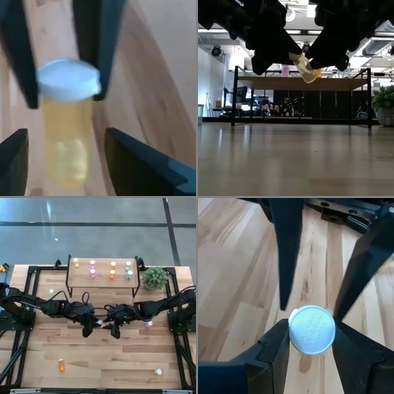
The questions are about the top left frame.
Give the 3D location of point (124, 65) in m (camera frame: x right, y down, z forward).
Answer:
(0.027, -0.036, 0.274)

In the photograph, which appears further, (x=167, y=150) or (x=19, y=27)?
(x=167, y=150)

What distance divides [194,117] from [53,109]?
0.175 metres

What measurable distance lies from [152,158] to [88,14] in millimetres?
70

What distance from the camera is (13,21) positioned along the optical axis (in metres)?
0.095

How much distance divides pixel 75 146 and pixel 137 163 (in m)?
0.040

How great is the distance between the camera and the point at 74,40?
0.297m

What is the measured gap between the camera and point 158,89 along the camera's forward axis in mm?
258

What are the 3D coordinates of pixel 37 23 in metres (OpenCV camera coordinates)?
(-0.082, -0.102, 0.317)

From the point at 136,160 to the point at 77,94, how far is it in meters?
0.035

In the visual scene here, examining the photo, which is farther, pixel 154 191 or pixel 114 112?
pixel 114 112

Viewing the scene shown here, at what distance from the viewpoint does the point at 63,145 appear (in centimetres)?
11.1

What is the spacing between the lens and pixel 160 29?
0.292 metres

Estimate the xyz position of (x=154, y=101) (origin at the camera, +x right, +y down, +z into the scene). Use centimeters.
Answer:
(5.3, 0.3, 25.2)

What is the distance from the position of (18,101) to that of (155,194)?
22.2cm

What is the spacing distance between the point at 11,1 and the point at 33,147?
0.174m

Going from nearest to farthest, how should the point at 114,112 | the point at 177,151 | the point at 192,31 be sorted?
the point at 177,151 → the point at 114,112 → the point at 192,31

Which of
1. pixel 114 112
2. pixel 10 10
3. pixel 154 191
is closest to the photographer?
pixel 154 191

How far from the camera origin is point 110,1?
0.104 meters

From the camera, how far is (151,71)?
0.268 meters

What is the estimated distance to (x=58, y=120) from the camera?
106 mm

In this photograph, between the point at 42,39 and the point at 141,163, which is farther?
the point at 42,39

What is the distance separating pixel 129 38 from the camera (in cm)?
29.0
